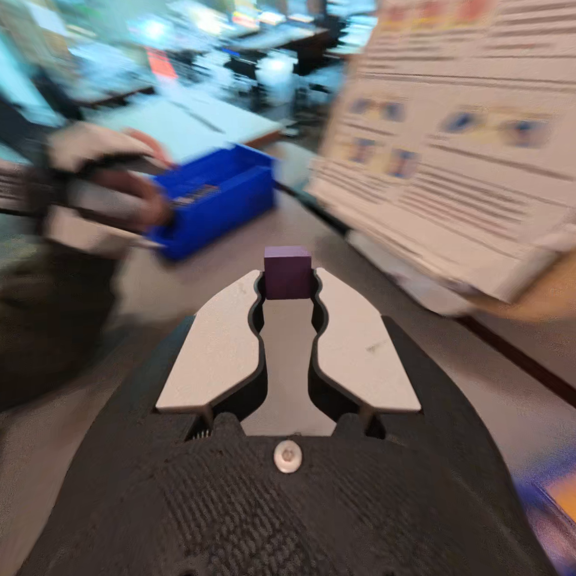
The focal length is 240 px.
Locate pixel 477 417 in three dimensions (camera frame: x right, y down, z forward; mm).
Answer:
(48, 33, 61)

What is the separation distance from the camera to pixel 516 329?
0.990 ft

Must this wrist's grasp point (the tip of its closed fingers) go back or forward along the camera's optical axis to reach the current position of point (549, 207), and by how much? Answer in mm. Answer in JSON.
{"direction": "forward", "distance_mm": 44}

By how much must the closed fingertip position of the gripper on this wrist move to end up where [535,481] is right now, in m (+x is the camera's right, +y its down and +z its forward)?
(0.208, 0.170, 0.059)

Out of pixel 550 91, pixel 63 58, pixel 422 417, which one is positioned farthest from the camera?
pixel 63 58

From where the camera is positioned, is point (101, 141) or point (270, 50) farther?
point (270, 50)

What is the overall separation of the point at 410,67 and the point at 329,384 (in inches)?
13.35

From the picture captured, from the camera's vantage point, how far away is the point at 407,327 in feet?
1.072

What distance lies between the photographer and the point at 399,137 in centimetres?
27.1

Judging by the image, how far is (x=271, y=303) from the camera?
388mm

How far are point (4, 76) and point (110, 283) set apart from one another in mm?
5541

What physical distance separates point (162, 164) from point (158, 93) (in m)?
3.096

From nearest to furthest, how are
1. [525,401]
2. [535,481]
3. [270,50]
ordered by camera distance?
[535,481] < [525,401] < [270,50]

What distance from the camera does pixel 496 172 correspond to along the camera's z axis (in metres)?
0.210

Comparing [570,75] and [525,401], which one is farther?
[525,401]

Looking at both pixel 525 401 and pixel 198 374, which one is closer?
pixel 198 374

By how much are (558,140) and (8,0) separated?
21.155ft

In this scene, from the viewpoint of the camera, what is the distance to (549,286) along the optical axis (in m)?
0.197

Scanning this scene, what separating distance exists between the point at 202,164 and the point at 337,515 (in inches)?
27.33

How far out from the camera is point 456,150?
0.231m

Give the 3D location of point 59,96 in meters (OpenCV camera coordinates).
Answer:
(-2.443, -2.052, 2.585)

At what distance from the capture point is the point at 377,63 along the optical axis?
0.282 metres

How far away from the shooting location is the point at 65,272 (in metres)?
0.290

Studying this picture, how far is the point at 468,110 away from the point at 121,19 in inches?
257.85

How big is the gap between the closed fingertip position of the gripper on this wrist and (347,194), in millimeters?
236

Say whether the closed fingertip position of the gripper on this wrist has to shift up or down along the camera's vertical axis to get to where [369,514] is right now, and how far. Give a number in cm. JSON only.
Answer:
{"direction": "down", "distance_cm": 4.8}

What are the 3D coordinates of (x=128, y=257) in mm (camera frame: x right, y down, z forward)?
(-351, -67, 533)
